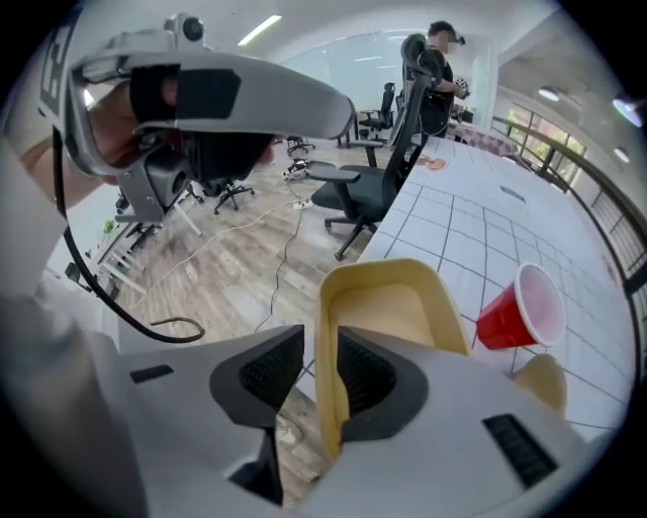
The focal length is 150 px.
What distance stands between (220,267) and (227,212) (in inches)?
41.48

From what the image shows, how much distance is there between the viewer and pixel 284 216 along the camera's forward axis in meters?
1.654

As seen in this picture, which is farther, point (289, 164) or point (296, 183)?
point (289, 164)

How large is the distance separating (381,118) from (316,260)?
2.830 meters

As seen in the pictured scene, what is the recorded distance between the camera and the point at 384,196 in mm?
691

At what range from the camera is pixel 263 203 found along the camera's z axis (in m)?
1.945

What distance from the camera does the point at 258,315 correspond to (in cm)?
100.2

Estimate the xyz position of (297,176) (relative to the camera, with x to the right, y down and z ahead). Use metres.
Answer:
(-0.321, -1.148, 2.166)

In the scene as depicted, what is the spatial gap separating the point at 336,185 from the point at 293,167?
171.0 centimetres

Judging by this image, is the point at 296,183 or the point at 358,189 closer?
the point at 358,189

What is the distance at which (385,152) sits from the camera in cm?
239.1

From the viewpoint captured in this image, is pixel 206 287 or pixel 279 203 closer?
pixel 206 287

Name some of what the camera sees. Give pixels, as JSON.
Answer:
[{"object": "tan bowl", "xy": [542, 380]}, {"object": "yellow dish", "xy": [395, 303]}, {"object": "red cup", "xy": [521, 314]}, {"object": "table", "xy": [475, 219]}]

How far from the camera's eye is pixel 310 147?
338.1 cm

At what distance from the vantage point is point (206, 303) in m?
1.139

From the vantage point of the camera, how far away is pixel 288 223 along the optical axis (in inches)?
61.48

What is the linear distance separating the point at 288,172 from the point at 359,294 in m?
2.421

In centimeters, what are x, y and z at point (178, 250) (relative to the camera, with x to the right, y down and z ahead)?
(-204.0, -3.2, 176.7)
